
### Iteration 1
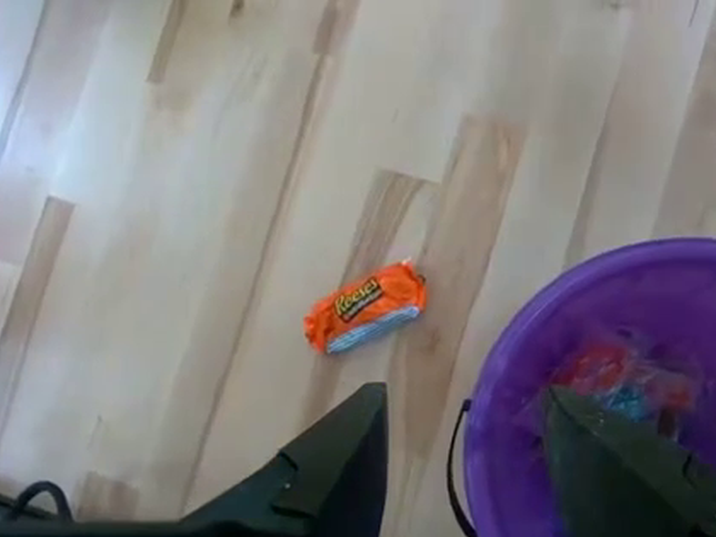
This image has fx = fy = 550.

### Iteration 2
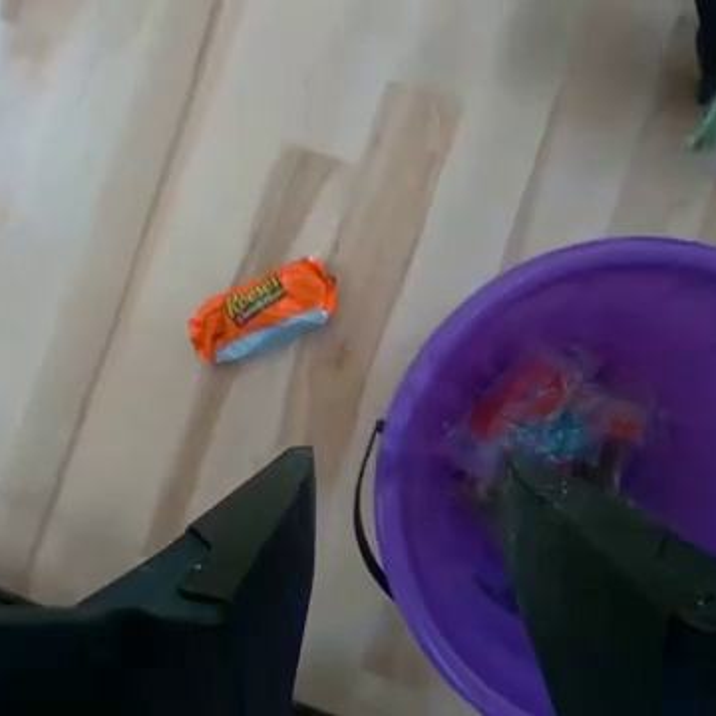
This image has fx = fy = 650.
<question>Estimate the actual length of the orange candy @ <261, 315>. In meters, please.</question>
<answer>It measures roughly 0.082 meters.</answer>
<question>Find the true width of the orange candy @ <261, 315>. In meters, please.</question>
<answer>About 0.037 meters.</answer>
